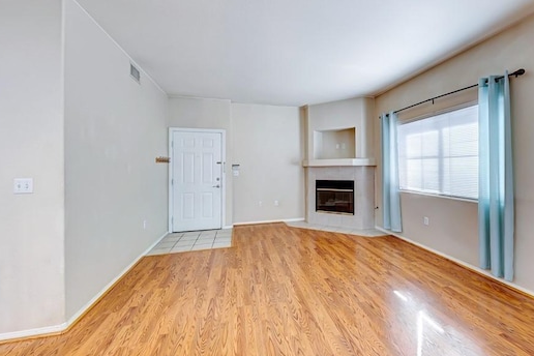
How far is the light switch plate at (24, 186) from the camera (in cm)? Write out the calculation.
Opposite edges: (13, 185), (33, 185)
Physical size: about 14.1 cm
Apparent size = 33 - 13 = 20 px
Focal length: about 250 px
Distance = focal length * physical size / apparent size = 250 * 14.1 / 20 = 176.2 cm
